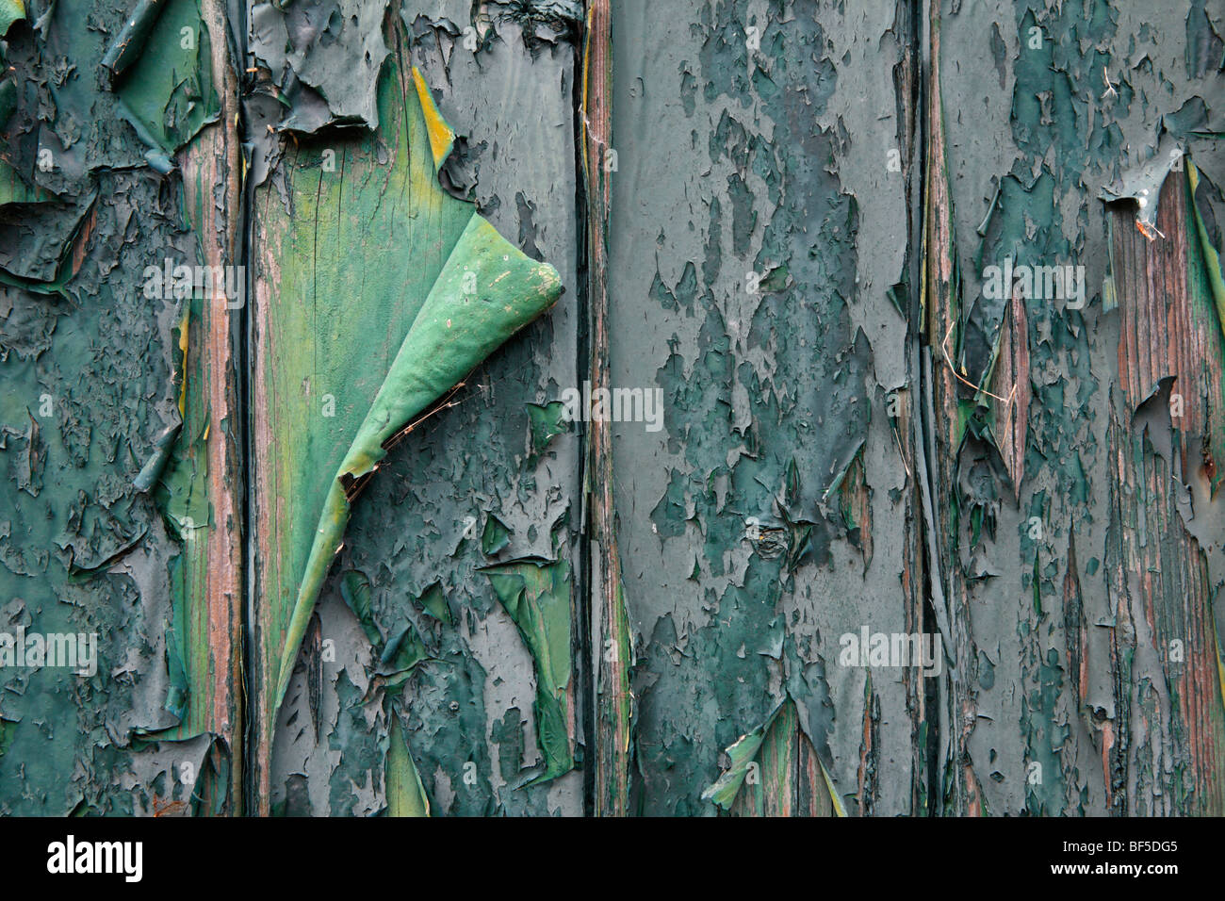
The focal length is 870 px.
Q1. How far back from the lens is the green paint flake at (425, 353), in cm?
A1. 24.5

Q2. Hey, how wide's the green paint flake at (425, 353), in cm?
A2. 5.6

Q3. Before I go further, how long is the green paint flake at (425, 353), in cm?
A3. 17.5

